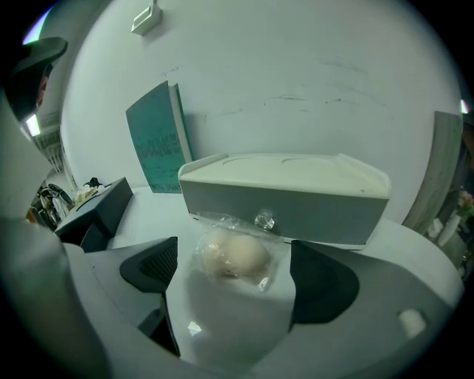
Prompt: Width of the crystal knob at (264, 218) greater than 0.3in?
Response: yep

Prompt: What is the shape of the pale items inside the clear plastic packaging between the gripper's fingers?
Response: The pale items are rounded, roughly like balls.

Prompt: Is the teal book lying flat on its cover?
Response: No, the teal book is standing upright.

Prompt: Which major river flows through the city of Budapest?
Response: The Danube flows through Budapest.

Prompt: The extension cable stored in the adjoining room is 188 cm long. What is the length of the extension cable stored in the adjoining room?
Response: The extension cable is 188 cm long.

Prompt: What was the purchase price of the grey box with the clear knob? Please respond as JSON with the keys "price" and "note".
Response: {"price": null, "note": "The purchase price cannot be determined from the photo."}

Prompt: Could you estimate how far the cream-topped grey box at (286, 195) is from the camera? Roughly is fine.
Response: Depth: 4in.

